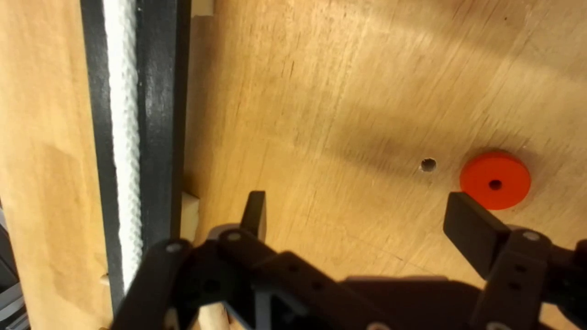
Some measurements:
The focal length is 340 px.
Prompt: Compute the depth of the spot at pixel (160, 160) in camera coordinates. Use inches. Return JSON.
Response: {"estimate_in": 8.6}

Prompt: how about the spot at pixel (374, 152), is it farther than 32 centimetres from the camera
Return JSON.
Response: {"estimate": false}

